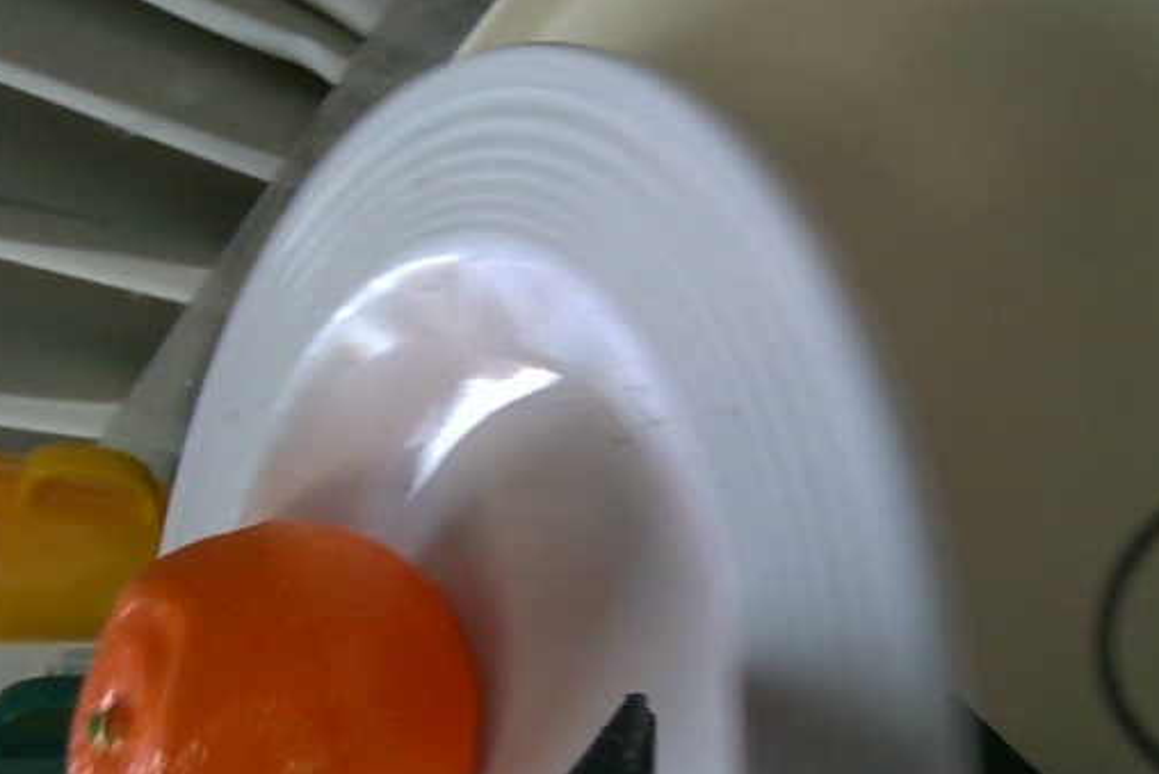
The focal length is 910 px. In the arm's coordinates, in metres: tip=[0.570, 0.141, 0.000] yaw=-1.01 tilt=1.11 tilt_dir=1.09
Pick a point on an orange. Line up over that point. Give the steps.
Orange: pixel (281, 706)
Where the gripper would land: (786, 721)
Gap right in the image ~ -0.081 m
Gap up in the image ~ 0.007 m
Image right, in the arm's axes = (cos(yaw), sin(yaw)) = (cos(-1.01), sin(-1.01)) = (0.532, -0.847)
Image up, in the arm's axes = (-sin(yaw), cos(yaw)) = (0.847, 0.532)
Move = gap right * image right + gap up * image up = -0.081 * (0.532, -0.847) + 0.007 * (0.847, 0.532) = (-0.037, 0.072) m
Target = tip + move = (0.570, 0.141) + (-0.037, 0.072) = (0.533, 0.213) m
Distance to move = sqrt((-0.037)**2 + 0.072**2) = 0.081 m
Lined up before moving (within 0.02 m)? 0.081 >= 0.02, so no
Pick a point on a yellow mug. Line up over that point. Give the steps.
Yellow mug: pixel (71, 508)
Where the gripper would land: (786, 721)
Gap right in the image ~ -0.303 m
Gap up in the image ~ 0.098 m
Image right, in the arm's axes = (cos(yaw), sin(yaw)) = (cos(-1.01), sin(-1.01)) = (0.532, -0.847)
Image up, in the arm's axes = (-sin(yaw), cos(yaw)) = (0.847, 0.532)
Move = gap right * image right + gap up * image up = -0.303 * (0.532, -0.847) + 0.098 * (0.847, 0.532) = (-0.078, 0.309) m
Target = tip + move = (0.570, 0.141) + (-0.078, 0.309) = (0.492, 0.450) m
Distance to move = sqrt((-0.078)**2 + 0.309**2) = 0.319 m
Lined up before moving (within 0.02 m)? 0.319 >= 0.02, so no
